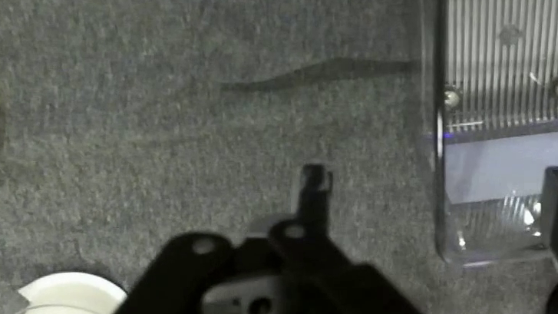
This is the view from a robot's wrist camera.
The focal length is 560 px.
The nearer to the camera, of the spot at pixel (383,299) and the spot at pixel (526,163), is the spot at pixel (383,299).
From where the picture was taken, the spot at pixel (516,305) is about 29.6 centimetres away.
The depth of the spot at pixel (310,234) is 12.2 centimetres.
